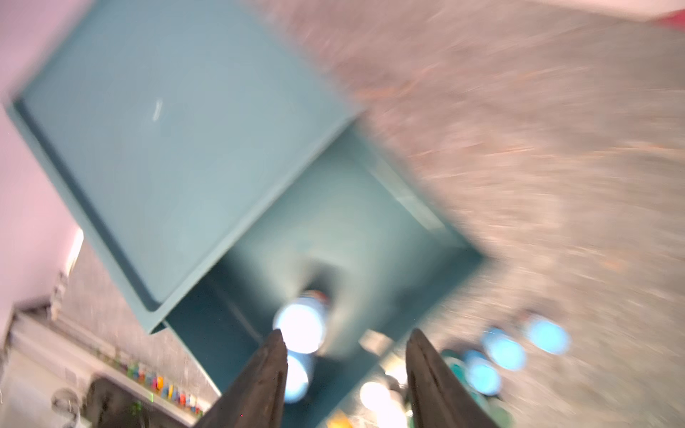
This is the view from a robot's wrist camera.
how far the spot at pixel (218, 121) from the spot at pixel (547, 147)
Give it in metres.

0.400 metres.

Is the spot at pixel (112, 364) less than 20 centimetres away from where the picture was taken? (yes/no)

No.

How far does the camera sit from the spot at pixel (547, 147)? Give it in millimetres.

329 millimetres.

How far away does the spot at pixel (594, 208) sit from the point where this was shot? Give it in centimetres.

31.6 centimetres.

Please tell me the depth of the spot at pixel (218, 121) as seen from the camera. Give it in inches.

6.1 inches.

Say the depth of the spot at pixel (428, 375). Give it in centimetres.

7.6 centimetres.

